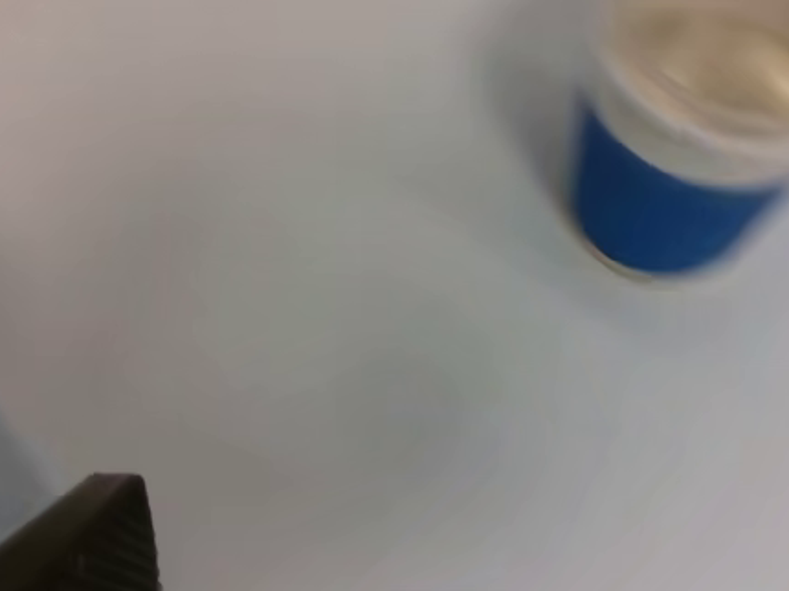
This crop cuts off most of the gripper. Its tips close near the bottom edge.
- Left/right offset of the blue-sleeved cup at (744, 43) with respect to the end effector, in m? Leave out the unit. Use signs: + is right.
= +0.059
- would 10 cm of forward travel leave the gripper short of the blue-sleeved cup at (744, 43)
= Yep
